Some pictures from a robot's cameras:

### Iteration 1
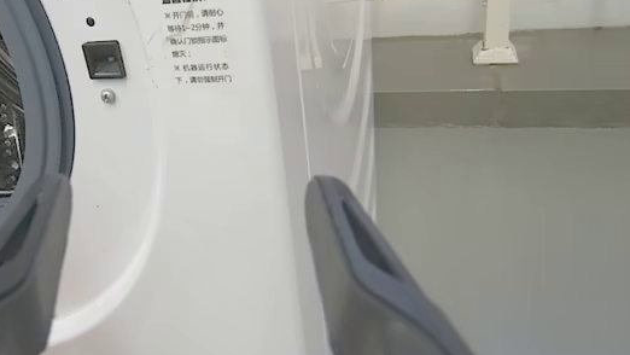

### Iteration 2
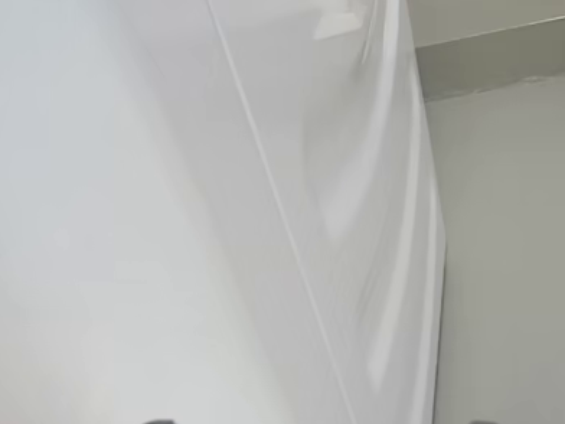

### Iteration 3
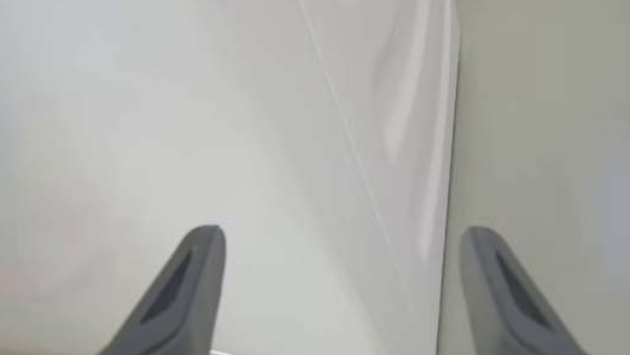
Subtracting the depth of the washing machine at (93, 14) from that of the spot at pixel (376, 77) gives 125mm.
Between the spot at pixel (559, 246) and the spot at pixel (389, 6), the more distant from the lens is the spot at pixel (559, 246).
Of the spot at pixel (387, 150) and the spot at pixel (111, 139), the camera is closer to the spot at pixel (111, 139).
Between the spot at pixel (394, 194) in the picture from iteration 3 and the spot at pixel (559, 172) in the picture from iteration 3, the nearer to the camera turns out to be the spot at pixel (394, 194) in the picture from iteration 3.
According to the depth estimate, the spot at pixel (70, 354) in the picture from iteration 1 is 394mm from the camera.
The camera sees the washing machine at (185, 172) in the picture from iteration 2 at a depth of 163mm.
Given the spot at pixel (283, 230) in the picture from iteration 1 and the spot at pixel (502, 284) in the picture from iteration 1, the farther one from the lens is the spot at pixel (502, 284) in the picture from iteration 1.
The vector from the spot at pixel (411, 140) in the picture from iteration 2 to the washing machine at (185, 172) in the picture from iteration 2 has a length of 338mm.
